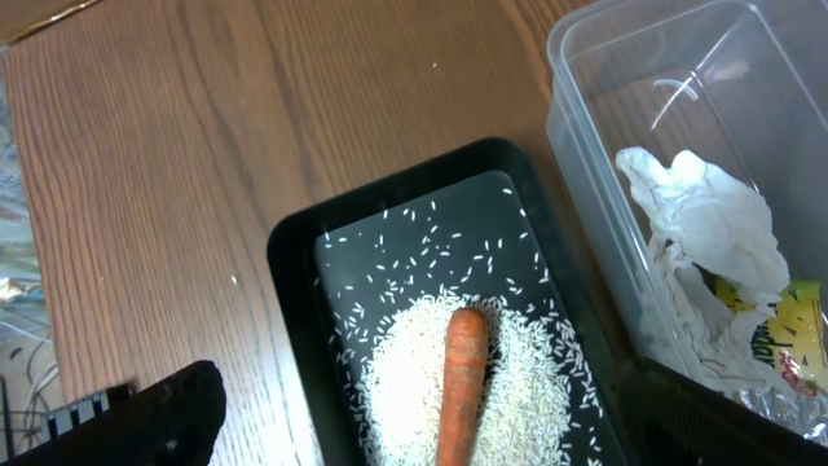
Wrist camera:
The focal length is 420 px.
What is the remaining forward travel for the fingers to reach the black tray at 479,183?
223 mm
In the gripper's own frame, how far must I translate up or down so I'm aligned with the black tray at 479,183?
30 mm down
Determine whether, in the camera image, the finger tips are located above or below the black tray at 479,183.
Below
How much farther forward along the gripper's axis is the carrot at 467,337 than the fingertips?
140 mm
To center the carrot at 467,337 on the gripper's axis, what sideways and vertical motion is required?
32 mm right / 104 mm down
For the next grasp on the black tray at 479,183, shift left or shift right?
Right
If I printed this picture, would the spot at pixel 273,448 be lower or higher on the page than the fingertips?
Lower
